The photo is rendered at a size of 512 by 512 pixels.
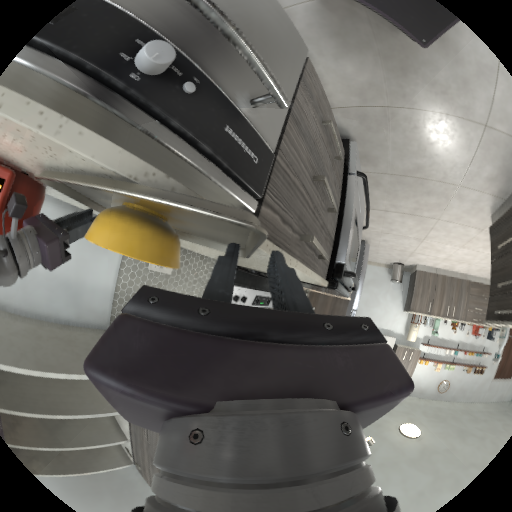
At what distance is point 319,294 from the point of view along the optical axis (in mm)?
2625

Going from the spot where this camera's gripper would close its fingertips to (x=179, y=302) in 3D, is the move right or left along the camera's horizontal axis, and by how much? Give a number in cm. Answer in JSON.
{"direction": "left", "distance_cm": 2.7}

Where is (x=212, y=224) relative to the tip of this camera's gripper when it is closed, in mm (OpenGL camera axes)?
(-48, 38, -26)

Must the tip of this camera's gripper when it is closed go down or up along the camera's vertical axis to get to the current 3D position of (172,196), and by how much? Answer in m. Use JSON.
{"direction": "up", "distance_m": 0.048}

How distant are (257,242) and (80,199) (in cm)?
32.9

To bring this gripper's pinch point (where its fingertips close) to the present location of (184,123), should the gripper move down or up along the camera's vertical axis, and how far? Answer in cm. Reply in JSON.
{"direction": "up", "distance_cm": 14.6}

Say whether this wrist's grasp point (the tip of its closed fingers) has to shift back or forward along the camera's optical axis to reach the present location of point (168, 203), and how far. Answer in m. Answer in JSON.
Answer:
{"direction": "back", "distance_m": 0.064}

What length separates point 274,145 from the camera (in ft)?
1.014

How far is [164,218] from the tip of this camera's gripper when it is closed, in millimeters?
138

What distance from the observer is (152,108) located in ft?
0.416

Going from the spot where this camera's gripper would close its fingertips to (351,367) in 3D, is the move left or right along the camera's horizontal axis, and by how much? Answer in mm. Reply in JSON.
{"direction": "right", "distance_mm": 34}

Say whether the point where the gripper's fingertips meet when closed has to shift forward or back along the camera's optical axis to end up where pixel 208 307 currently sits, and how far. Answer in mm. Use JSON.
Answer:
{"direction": "back", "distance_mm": 117}

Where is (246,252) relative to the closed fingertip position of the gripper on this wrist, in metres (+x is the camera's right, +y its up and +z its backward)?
(-0.014, 0.008, -0.138)

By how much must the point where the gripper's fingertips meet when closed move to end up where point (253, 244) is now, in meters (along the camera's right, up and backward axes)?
(-0.001, 0.014, -0.017)

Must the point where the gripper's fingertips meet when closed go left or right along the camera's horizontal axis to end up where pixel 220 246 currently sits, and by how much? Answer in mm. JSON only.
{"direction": "left", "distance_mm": 63}

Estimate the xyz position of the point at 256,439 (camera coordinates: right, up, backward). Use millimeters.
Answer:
(0, -34, -23)

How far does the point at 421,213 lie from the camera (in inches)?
49.93

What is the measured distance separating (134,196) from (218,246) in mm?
227

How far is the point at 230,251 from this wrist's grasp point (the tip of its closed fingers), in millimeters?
36

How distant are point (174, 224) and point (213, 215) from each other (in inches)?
7.41
